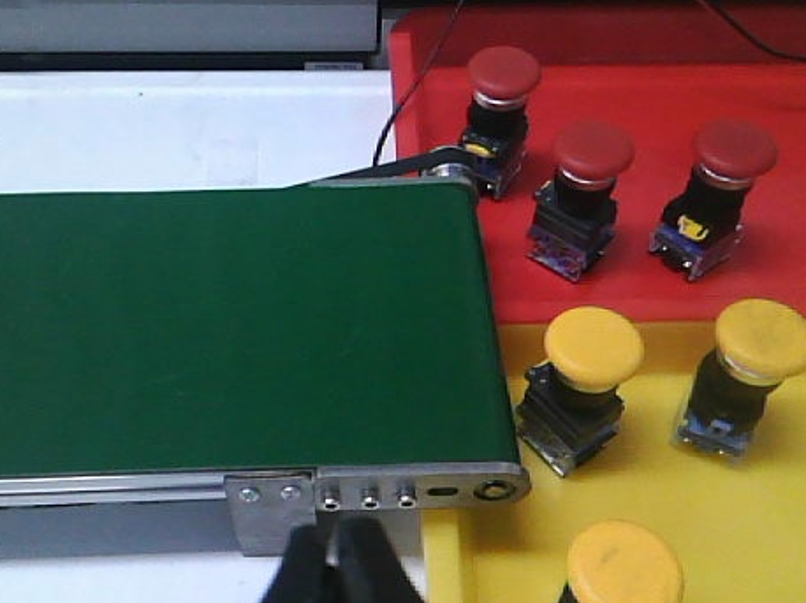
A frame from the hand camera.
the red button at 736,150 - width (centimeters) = 3.6
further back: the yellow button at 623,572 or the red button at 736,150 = red button
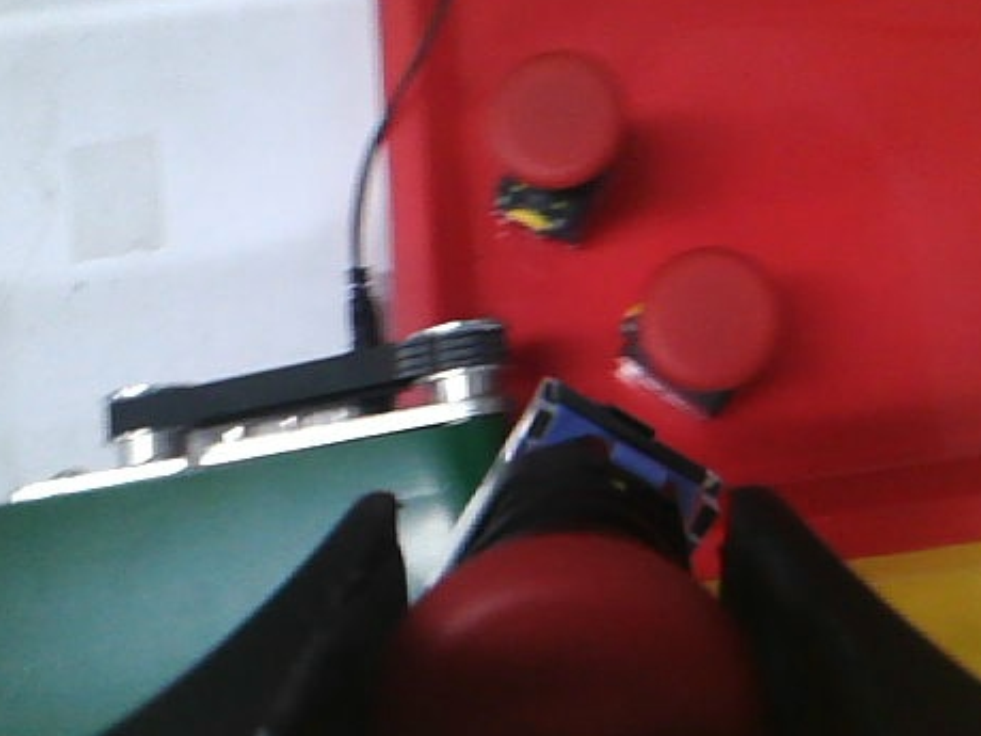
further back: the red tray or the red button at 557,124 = red tray
